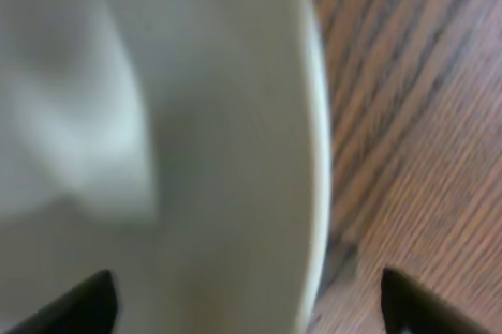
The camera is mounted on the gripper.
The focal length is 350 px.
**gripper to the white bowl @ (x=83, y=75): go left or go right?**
left

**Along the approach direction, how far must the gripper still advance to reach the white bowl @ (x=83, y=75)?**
roughly 0.8 inches

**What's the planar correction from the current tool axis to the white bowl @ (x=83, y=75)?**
left: 1.6 inches, then up: 2.1 inches

